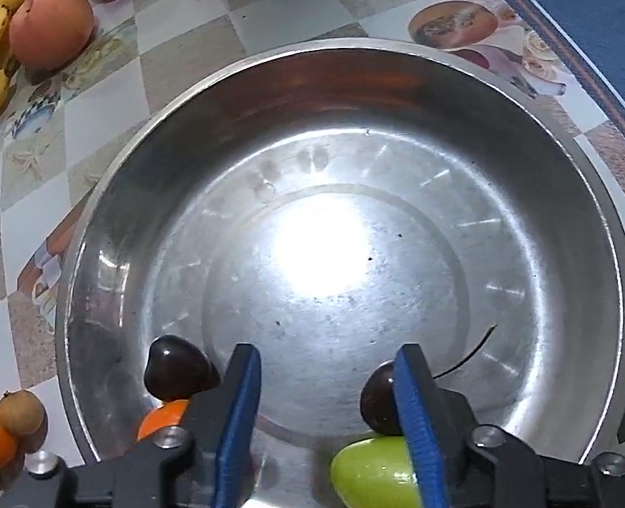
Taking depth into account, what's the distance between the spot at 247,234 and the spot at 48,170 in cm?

16.1

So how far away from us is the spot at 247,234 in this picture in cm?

20.0

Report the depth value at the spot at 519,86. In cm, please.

19.2

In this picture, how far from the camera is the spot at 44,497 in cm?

5.7

